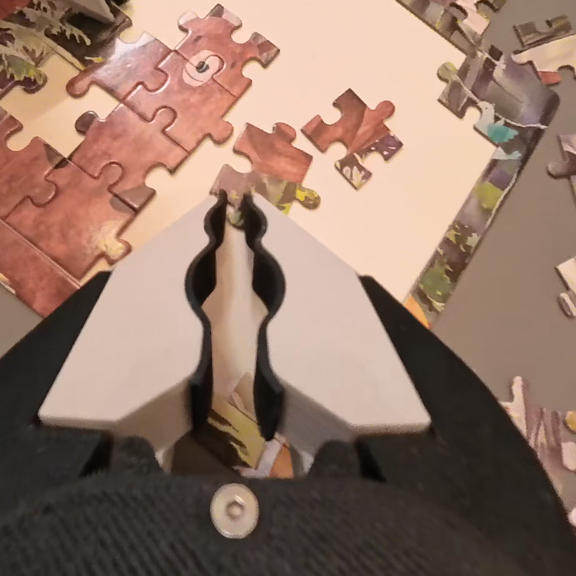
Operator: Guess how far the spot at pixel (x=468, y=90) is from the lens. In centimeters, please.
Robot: 18.6
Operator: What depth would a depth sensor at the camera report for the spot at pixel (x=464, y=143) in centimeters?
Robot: 18.4
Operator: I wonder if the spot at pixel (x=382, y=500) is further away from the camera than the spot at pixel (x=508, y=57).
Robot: Nope.
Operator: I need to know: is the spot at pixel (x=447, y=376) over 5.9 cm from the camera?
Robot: Yep.
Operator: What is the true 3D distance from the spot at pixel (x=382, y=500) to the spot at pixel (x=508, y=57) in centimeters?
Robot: 21.6
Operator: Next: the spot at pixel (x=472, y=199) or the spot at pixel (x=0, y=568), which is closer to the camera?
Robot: spot at pixel (x=0, y=568)
